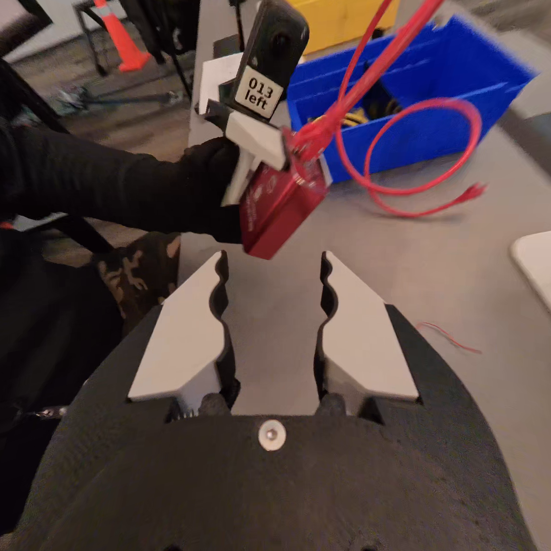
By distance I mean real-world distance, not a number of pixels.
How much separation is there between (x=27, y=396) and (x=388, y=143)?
55.0cm

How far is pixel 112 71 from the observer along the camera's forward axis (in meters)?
2.86

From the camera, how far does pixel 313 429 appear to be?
50mm

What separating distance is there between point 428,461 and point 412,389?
19mm

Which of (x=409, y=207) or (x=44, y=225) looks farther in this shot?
(x=44, y=225)

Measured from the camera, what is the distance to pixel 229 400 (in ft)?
0.94

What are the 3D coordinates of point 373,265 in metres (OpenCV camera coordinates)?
(0.139, -0.014, 0.327)

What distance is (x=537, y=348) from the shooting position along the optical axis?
0.809 feet

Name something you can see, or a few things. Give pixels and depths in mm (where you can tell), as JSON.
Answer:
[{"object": "blue bin", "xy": [432, 89], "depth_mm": 448}, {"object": "grey table", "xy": [387, 283], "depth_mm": 312}, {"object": "thin red wire scrap", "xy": [450, 339]}, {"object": "yellow bin", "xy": [337, 21], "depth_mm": 604}]

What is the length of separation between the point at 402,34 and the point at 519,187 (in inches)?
15.02

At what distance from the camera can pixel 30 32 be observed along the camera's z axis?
41.9 cm

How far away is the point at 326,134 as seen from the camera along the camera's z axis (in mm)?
119

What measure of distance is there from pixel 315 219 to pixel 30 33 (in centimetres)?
61.8

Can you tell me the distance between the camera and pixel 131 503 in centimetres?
4.0

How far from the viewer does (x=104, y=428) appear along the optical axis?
0.176 feet

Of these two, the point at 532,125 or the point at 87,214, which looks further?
the point at 532,125

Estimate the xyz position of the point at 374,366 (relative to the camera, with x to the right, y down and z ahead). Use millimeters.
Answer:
(29, 27, 68)

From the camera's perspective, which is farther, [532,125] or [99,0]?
[99,0]
